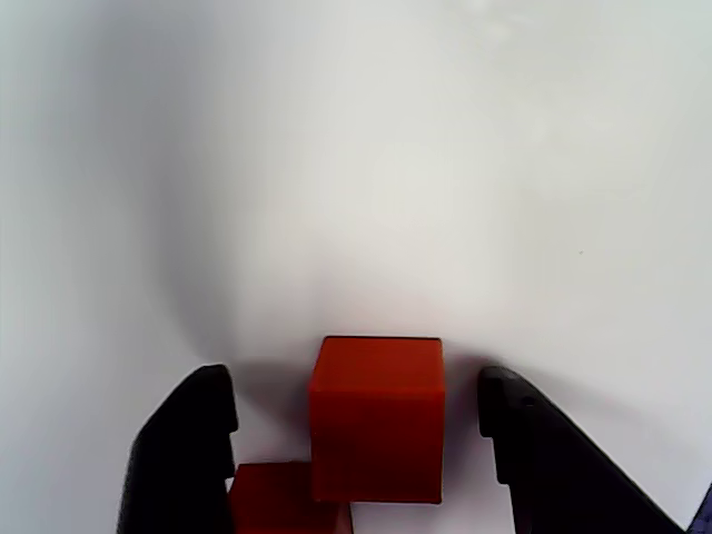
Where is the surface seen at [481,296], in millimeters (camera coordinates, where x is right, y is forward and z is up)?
(15, 116, -6)

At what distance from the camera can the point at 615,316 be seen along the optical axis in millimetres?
118

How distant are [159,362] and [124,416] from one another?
0.019 meters

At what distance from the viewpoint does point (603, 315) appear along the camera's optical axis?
0.386 feet

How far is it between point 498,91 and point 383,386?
0.184 ft

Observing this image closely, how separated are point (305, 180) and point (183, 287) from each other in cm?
3.3

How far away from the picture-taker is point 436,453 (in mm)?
101

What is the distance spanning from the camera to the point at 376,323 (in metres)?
0.117

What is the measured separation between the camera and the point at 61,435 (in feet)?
0.404

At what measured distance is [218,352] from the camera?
118 mm

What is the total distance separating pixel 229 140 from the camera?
4.24 inches

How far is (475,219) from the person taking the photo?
0.113 m

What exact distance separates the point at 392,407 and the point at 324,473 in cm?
1.8

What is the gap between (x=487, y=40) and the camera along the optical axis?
0.341ft

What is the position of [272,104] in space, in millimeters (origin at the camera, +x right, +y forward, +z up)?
(-23, 106, 29)

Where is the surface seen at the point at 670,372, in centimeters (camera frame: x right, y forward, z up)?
(6.0, 12.1, -2.4)

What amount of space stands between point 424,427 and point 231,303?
0.044 metres

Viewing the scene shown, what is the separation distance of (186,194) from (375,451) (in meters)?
0.059
